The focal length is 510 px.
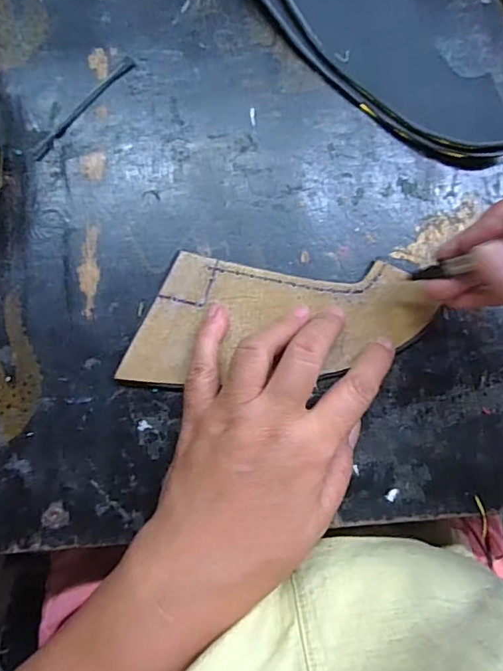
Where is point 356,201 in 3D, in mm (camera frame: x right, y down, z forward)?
(62, -80, 299)

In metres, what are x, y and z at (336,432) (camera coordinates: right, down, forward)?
(0.042, 0.047, 0.250)

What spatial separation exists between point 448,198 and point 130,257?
7.65 inches

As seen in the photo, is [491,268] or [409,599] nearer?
[491,268]

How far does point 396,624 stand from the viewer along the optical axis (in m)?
0.242

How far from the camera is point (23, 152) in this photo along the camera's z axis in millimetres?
278

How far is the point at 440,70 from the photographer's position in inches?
12.01

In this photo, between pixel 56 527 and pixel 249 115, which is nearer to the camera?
pixel 56 527

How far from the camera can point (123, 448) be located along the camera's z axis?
0.275 meters

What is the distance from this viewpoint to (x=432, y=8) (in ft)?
1.019

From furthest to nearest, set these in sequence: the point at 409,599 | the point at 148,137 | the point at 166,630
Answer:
the point at 148,137 > the point at 409,599 > the point at 166,630

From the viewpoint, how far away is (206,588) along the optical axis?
22.3 centimetres

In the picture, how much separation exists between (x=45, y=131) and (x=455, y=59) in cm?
25.1

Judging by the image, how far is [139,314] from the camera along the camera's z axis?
0.917 feet

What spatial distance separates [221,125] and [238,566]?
0.759 ft

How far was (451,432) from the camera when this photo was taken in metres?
0.298

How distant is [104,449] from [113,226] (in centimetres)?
12.0

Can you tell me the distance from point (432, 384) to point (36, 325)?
8.87 inches

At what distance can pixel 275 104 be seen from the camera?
29.6 centimetres

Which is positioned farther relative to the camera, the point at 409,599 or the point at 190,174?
the point at 190,174

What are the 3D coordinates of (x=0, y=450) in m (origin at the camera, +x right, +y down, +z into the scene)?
(-0.128, 0.058, 0.268)

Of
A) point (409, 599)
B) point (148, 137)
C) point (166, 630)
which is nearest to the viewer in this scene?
point (166, 630)

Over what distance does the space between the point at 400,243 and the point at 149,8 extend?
0.199 meters
